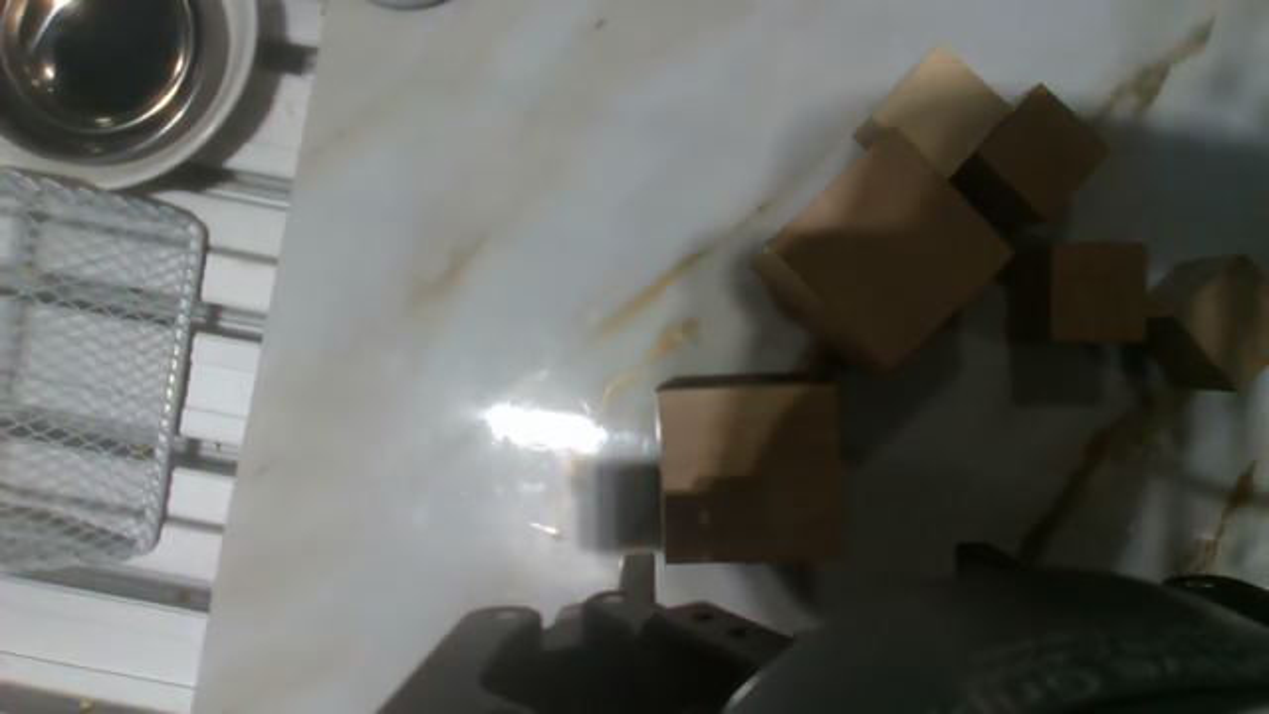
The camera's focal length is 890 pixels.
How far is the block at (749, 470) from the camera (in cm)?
23.7
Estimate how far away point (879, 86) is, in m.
0.292
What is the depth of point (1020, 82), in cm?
29.2
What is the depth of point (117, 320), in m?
0.288
